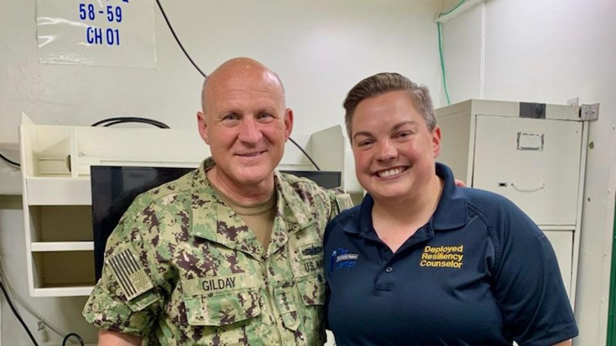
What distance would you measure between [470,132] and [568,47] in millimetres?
607

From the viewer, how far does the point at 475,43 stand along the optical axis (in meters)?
2.21

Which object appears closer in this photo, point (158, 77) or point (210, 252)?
point (210, 252)

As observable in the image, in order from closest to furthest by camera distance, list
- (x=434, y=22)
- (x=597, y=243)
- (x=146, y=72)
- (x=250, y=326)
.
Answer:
(x=250, y=326) → (x=597, y=243) → (x=146, y=72) → (x=434, y=22)

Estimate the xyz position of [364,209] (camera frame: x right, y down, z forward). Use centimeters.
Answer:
(16, 10, 108)

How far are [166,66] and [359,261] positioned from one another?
60.9 inches

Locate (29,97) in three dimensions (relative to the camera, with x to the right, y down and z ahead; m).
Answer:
(-1.31, -0.36, 1.84)

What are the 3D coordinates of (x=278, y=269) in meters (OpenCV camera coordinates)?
(-0.08, 0.27, 1.08)

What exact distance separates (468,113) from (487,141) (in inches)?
5.4

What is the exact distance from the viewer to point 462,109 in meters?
1.60

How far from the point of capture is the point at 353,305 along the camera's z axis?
94 centimetres

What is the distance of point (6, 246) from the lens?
181 cm

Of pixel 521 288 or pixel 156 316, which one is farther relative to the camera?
pixel 156 316

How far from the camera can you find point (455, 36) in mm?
2344

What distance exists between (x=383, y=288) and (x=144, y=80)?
1649 millimetres

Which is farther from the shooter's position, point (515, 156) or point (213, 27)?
point (213, 27)

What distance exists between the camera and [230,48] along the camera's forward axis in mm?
2105

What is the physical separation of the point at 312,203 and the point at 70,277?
4.32 feet

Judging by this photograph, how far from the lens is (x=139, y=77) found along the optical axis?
198 cm

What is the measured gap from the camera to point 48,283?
1.69 m

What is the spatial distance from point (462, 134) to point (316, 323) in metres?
0.98

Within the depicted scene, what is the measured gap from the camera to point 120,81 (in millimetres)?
1950

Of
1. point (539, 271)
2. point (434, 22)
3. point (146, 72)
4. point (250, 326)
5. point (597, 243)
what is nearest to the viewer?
point (539, 271)
